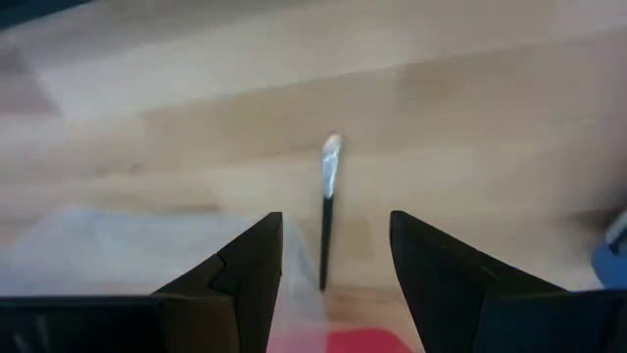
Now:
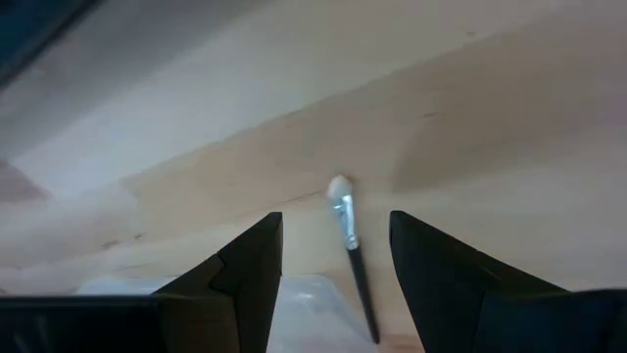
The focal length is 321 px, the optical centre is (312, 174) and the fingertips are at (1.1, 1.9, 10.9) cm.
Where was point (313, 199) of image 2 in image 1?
[308, 151]
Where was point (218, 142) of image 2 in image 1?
[232, 95]
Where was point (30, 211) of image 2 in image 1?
[38, 126]
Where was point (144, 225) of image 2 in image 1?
[148, 156]
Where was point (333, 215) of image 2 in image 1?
[321, 166]
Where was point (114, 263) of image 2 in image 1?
[106, 191]
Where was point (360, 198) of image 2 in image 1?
[345, 153]
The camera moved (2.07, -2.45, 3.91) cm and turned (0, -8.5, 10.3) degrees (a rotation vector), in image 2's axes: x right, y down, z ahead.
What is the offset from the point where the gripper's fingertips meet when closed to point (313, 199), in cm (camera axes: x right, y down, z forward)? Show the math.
Match in image 1: (308, 151)
Lens distortion: small
Corrected for the turn = (308, 151) rotated by (0, 8.5, -10.3) degrees = (352, 148)
Parallax in y = 148 - 199 = -51 px
Pixels from centre = 148 - 174 = -26 px
Depth = (focal length * move down - pixels from centre * move ahead) / parallax = (321 * (-2.45) - (-26) * 3.91) / (-51) = (-786.45 - (-101.66)) / (-51) = -684.79 / (-51) = 13.4 cm
Right of the camera = (x - centre x) * depth / focal length = (313 - 312) * 13.4 / 321 = 0.0 cm
Down from the camera = (y - centre y) * depth / focal length = (199 - 174) * 13.4 / 321 = 1.0 cm
From the fingertips = (right, down, depth) - fingertips = (0.0, 1.0, 13.4) - (1.1, 1.9, 10.9) = (-1.1, -0.9, 2.5) cm
Between the fingers? no
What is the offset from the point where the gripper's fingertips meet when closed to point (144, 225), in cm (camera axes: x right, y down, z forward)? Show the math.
Match in image 1: (148, 156)
Lens distortion: small
Corrected for the turn = (148, 156) rotated by (0, 8.5, -10.3) degrees = (203, 181)
Parallax in x = 203 - 144 = 59 px
Pixels from centre = 203 - 312 = -109 px
Depth = (focal length * move right - pixels from centre * move ahead) / parallax = (321 * 2.07 - (-109) * 3.91) / 59 = (664.47 - (-426.19)) / 59 = 1090.66 / 59 = 18.5 cm
Right of the camera = (x - centre x) * depth / focal length = (144 - 312) * 18.5 / 321 = -9.7 cm
Down from the camera = (y - centre y) * depth / focal length = (225 - 174) * 18.5 / 321 = 2.9 cm
From the fingertips = (right, down, depth) - fingertips = (-9.7, 2.9, 18.5) - (1.1, 1.9, 10.9) = (-10.8, 1.0, 7.6) cm
Between the fingers? no
